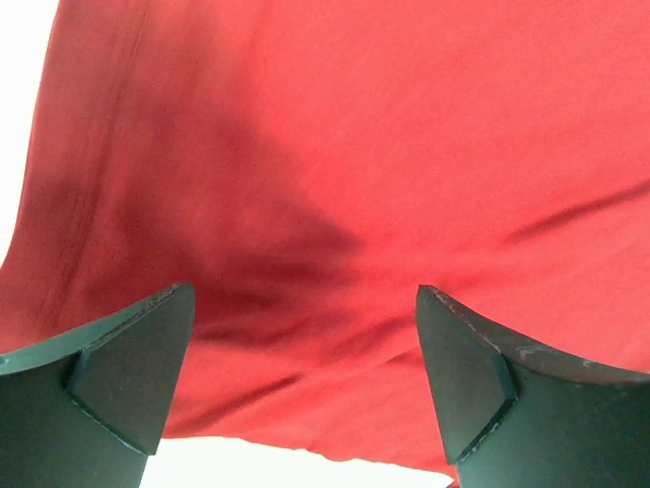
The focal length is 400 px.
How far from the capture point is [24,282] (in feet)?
0.526

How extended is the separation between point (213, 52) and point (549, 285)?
0.234 meters

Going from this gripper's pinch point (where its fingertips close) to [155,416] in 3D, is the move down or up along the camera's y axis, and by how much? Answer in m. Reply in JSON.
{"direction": "down", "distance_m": 0.033}

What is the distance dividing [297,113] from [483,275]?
0.145 m

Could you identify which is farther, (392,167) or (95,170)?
(392,167)

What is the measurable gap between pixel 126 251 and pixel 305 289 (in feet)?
0.274

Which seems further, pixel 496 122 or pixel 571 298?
pixel 571 298

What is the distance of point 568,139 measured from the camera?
198 mm

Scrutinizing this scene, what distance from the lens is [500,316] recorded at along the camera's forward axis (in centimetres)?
25.6

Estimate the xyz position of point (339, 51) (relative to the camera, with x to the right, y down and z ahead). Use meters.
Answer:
(0.008, -0.073, 0.148)

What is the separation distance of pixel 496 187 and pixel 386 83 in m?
0.085

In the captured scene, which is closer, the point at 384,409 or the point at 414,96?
the point at 414,96

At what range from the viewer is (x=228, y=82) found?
5.66 inches

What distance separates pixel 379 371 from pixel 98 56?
0.717 ft

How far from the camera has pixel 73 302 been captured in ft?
0.545

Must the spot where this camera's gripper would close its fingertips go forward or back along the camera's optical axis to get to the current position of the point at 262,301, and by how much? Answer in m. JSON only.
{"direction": "forward", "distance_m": 0.047}

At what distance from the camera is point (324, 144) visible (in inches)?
6.46

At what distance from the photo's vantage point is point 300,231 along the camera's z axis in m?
0.180

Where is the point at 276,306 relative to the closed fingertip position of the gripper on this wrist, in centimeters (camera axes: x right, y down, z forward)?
(-1.5, 1.3, 5.1)

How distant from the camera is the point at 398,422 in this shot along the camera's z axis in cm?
29.3

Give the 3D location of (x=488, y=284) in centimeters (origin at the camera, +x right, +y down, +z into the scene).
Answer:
(10.2, 2.2, 23.6)

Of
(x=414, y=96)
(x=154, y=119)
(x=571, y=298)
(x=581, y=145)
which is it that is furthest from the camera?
(x=571, y=298)

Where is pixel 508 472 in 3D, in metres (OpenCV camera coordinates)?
(0.039, 0.045, 0.080)

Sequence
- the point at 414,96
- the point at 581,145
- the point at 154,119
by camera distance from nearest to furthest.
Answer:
the point at 154,119, the point at 414,96, the point at 581,145

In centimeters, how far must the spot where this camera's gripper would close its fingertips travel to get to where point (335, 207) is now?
4.7

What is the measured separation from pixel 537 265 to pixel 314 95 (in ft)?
0.566

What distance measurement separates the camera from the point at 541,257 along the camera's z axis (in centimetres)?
23.4
